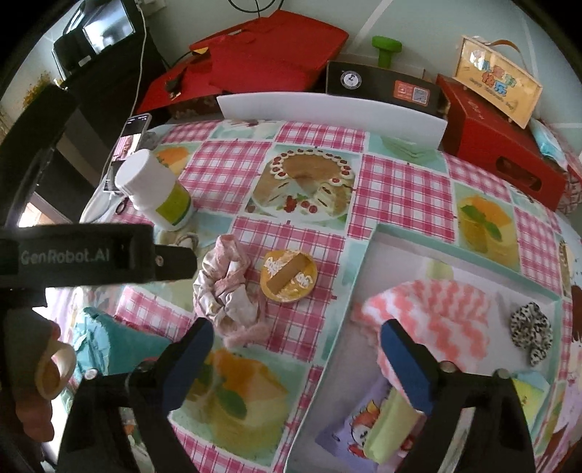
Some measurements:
How far off is pixel [342, 444] from whoever took this picture? Tell me briefly.
The camera is 12.6 cm from pixel [342, 444].
Based on this photo, what's the distance between pixel [188, 229] and pixel [172, 84]? Tell me briefly.
Best guess: 39.2 cm.
which is nearer, pixel [172, 84] or pixel [478, 207]
Tell me briefly.
Pretty sure it's pixel [478, 207].
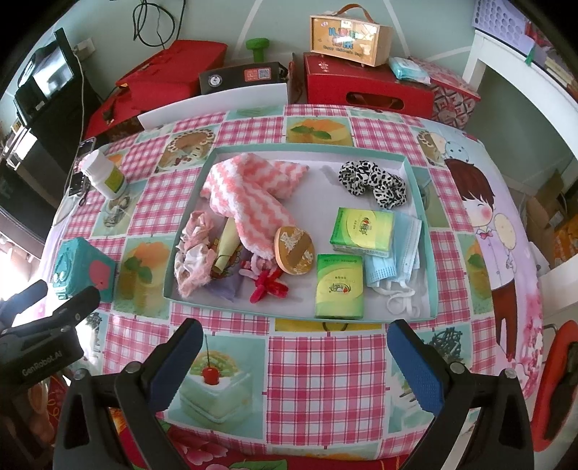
How far off is pixel [251, 165] from whoever took this picture? Tell me briefly.
The camera is 21.9 cm from pixel [251, 165].
Based on this photo, what's the distance between pixel [270, 297] and pixel [108, 236]? Tell me briefly.
Best guess: 31.1 cm.
which is nearer, pixel [164, 184] or pixel [225, 93]
Tell me briefly.
Pretty sure it's pixel [164, 184].
